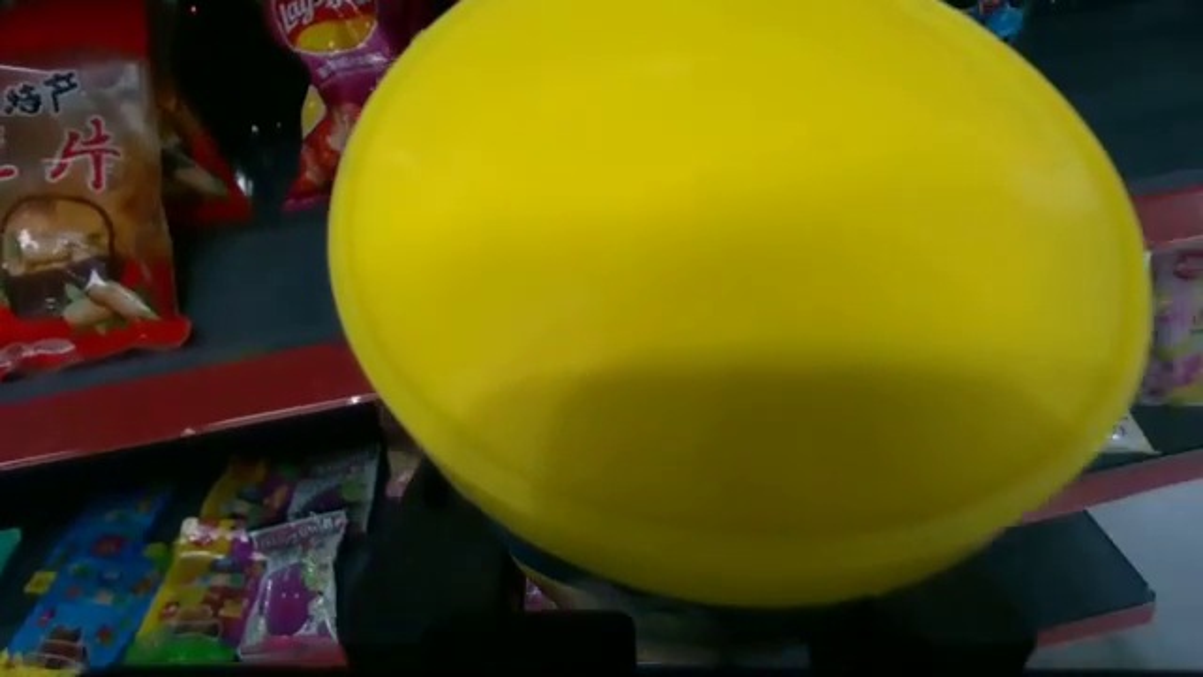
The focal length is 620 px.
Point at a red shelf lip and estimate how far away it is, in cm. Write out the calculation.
Location: (297, 382)
Endpoints: (176, 372), (188, 435)
Size in the image = sqrt((188 - 176)^2 + (435 - 372)^2) = 64 px
Physical size ≈ 3.8 cm
Depth = focal length * physical size / size in the image = 620 * 3.8 / 64 = 36.8 cm
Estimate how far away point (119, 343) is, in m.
0.355
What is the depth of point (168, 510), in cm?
76.2
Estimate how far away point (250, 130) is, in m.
0.550
